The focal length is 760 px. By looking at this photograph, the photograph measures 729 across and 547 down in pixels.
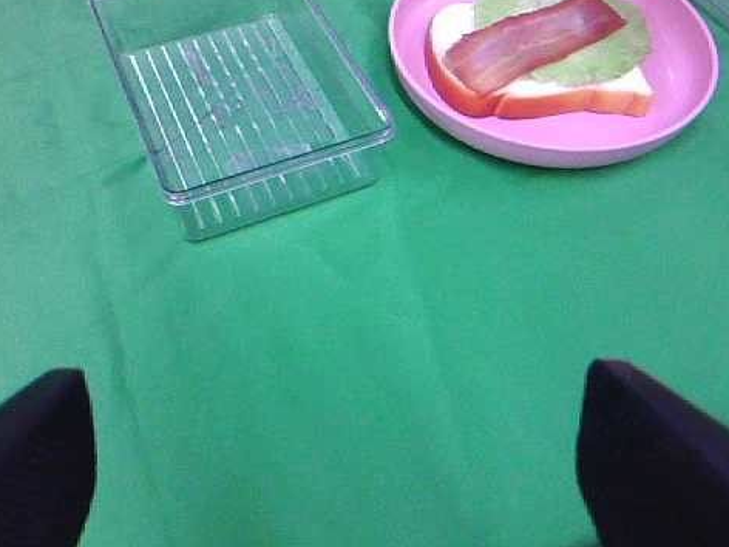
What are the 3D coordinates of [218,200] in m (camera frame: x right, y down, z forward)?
(-0.078, -0.039, 0.404)

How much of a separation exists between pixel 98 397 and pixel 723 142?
0.40 metres

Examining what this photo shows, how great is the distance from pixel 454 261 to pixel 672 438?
1.095 feet

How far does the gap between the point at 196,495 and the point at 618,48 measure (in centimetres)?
37.1

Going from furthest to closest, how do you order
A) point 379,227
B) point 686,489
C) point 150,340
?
point 379,227, point 150,340, point 686,489

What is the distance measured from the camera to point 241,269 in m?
0.42

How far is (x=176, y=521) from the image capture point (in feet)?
1.13

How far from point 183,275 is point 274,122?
4.90 inches

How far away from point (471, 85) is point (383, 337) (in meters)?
0.18

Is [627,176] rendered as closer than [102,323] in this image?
No

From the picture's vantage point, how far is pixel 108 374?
15.00 inches

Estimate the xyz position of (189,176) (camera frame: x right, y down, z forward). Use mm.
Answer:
(-105, -58, 451)

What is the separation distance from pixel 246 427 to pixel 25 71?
11.68 inches

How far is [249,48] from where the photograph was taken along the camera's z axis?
51.8 cm

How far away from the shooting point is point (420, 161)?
469 mm

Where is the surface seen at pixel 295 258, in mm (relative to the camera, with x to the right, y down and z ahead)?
(-38, -8, 425)

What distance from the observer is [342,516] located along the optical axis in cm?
35.0

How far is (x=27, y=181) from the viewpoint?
17.54 inches

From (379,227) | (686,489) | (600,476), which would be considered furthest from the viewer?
(379,227)

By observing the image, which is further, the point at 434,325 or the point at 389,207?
the point at 389,207

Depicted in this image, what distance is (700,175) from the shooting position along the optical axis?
18.62 inches

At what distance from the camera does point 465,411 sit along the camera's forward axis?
0.38 m

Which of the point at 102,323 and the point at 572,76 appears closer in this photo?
the point at 102,323
